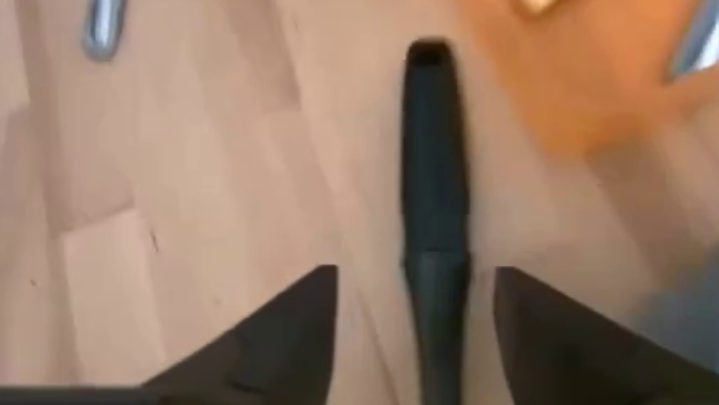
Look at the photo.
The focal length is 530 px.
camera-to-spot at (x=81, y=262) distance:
9.9 inches.
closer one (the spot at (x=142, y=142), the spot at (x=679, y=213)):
The spot at (x=679, y=213).
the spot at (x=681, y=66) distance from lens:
8.9 inches.
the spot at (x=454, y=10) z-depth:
10.0 inches.
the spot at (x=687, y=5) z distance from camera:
9.2 inches.
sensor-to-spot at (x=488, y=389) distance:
8.2 inches.
